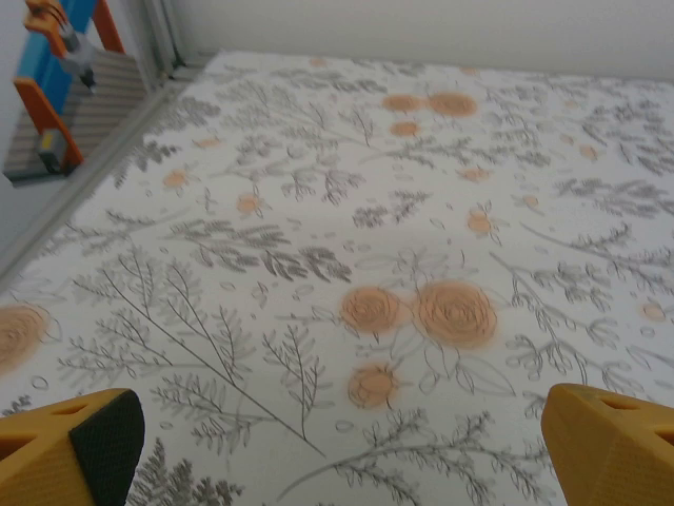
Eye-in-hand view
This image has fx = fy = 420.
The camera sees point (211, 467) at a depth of 0.157 meters.
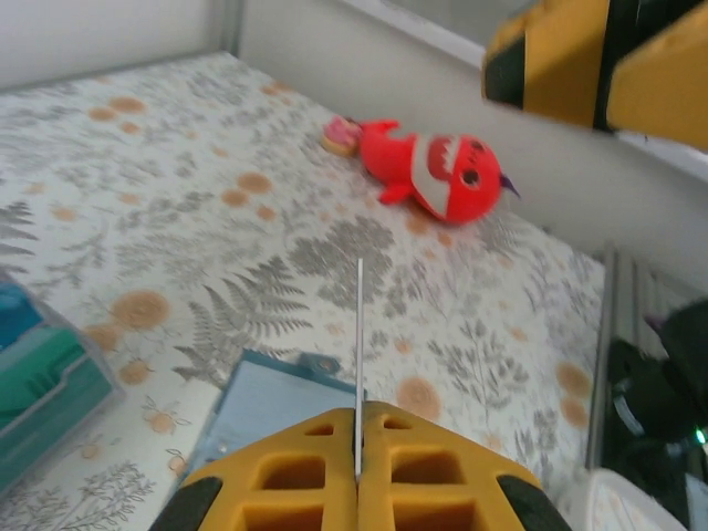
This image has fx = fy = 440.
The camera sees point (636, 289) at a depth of 0.598 meters.
